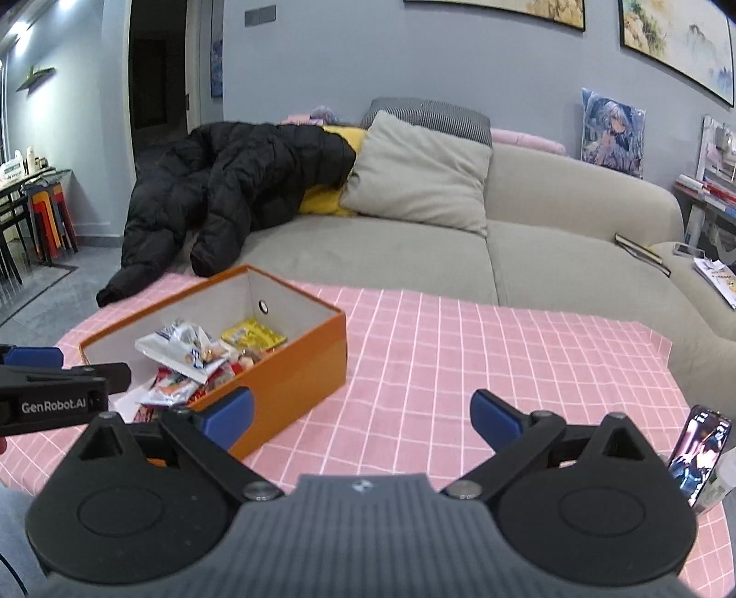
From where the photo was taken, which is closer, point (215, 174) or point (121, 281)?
point (121, 281)

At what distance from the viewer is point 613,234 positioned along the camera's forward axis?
1086mm

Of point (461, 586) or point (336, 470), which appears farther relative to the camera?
point (336, 470)

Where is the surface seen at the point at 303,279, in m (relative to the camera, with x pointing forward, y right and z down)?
(0.742, -0.131, -0.065)

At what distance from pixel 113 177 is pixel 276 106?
135.8 cm

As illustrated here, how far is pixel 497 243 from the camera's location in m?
0.933

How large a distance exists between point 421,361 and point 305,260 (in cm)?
41.6

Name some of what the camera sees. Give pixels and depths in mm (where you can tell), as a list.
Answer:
- beige sofa (529, 249): 913 mm
- box (295, 373): 379 mm
- black puffer jacket (230, 184): 770 mm
- phone (699, 449)
- cushion (419, 175): 1009 mm
- bare cloth (460, 350): 540 mm

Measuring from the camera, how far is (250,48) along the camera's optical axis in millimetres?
1242

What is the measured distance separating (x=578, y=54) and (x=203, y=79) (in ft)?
9.042

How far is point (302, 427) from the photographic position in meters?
0.406

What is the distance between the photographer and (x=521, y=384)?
47.0cm

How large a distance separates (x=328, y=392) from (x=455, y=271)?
1.553 feet

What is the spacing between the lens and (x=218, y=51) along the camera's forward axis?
6.682ft

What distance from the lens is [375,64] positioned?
3.942 feet

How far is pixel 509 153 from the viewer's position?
1.136 metres

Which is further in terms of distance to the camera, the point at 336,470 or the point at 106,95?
the point at 106,95

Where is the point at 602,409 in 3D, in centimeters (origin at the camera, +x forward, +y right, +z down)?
(41.2, 36.1, 15.1)
